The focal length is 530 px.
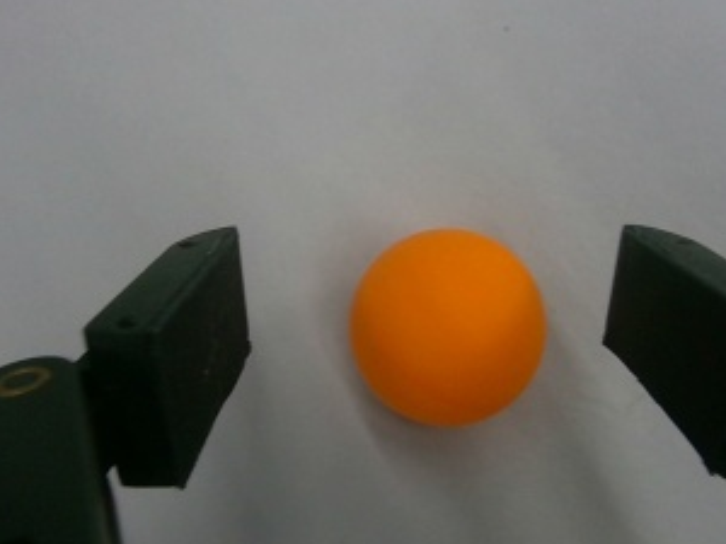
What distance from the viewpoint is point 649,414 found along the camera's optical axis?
0.122 metres

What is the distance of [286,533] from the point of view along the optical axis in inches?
4.86

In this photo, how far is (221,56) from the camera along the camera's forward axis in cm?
14.4

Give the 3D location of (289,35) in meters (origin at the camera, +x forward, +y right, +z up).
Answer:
(0.144, -0.020, 0.065)

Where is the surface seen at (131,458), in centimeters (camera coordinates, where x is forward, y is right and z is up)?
(7.2, -3.1, -2.5)

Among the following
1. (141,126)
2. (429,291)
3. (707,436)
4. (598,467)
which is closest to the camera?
(707,436)

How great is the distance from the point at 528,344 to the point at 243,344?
55 mm

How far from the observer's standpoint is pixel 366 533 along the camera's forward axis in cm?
12.2

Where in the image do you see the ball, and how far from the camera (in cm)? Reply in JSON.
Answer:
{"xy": [448, 327], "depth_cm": 9.8}

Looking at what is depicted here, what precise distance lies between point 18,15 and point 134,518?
13.7cm

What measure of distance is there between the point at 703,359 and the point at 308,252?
8.9cm

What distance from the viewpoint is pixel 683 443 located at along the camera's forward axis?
0.121 metres

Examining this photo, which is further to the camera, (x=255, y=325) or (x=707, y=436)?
(x=255, y=325)

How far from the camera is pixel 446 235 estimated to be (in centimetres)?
10.7

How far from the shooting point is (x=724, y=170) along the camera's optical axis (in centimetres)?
13.0

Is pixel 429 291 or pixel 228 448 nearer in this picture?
pixel 429 291

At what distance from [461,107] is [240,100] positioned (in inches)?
2.30

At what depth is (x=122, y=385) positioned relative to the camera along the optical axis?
0.225ft
